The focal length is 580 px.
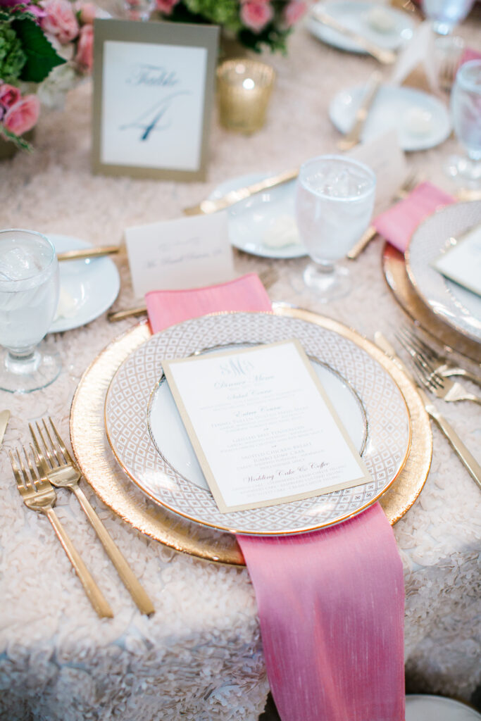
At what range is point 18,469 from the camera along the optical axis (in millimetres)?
575

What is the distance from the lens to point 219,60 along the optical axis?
4.21 ft

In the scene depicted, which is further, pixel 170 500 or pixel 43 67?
pixel 43 67

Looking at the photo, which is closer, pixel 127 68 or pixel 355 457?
pixel 355 457

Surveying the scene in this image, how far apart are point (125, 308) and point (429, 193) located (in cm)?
57

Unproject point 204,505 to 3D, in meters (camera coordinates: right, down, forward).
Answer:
(-0.03, 0.13, 0.51)

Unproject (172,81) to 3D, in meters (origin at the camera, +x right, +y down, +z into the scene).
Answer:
(-0.11, -0.44, 0.93)

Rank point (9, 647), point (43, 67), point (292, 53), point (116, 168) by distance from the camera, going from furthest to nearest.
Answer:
point (292, 53), point (116, 168), point (43, 67), point (9, 647)

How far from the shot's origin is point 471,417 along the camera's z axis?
0.71m

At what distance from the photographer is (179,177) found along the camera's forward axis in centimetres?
101

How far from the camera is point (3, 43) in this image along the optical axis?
0.79m

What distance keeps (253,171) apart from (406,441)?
658 mm

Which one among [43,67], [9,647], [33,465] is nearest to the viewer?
[9,647]

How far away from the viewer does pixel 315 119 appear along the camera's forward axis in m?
1.21

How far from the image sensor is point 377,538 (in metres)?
0.52

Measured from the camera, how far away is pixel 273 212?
95 centimetres

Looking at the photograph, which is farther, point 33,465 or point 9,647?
point 33,465

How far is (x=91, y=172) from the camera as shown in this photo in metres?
1.00

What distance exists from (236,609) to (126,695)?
132 millimetres

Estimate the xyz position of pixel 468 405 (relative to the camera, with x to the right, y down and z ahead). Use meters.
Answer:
(0.29, 0.06, 0.73)

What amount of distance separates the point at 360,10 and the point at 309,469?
4.88ft

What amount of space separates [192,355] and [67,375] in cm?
17

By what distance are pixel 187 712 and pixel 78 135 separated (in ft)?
3.11
